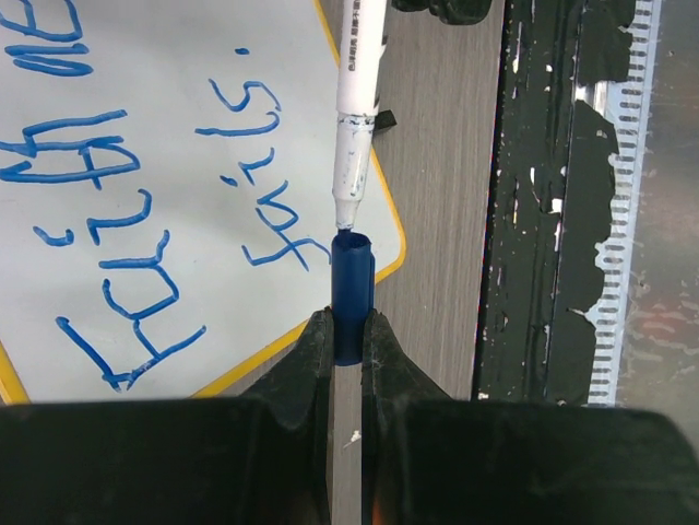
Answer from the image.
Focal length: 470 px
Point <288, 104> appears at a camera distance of 307mm.
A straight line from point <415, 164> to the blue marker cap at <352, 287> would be 283mm long.
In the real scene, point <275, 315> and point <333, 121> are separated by 156mm, point to point.
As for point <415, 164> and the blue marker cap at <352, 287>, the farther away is point <415, 164>.
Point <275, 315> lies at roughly 260mm from the camera.
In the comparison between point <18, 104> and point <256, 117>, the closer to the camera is point <18, 104>.
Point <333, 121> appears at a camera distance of 341mm.
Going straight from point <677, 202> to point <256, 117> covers 366mm.
